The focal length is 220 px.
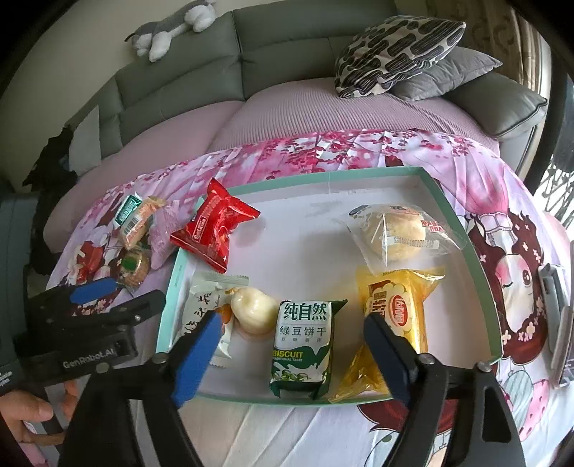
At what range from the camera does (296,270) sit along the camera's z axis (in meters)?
0.211

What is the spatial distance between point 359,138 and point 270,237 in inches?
9.81

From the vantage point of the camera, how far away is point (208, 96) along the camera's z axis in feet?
2.493

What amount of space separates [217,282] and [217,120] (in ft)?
2.250

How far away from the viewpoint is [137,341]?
19.7 cm

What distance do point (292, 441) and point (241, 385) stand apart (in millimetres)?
64

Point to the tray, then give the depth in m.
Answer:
(449,213), 0.186 m

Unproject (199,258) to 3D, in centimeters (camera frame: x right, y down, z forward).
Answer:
(-10.7, 0.6, 24.4)

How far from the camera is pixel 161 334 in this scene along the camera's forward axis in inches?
6.67

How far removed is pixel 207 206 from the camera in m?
0.206

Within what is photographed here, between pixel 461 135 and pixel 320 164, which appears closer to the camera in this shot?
pixel 320 164

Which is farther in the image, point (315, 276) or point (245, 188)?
point (245, 188)

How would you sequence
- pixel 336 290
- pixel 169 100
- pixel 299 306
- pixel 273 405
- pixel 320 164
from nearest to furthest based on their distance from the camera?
1. pixel 273 405
2. pixel 299 306
3. pixel 336 290
4. pixel 320 164
5. pixel 169 100

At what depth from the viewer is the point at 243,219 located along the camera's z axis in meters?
0.228

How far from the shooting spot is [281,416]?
13.9 cm

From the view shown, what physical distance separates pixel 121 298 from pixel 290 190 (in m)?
0.278

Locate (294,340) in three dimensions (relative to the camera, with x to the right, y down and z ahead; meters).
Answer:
(0.003, 0.062, 0.151)

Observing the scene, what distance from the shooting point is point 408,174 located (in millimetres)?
235
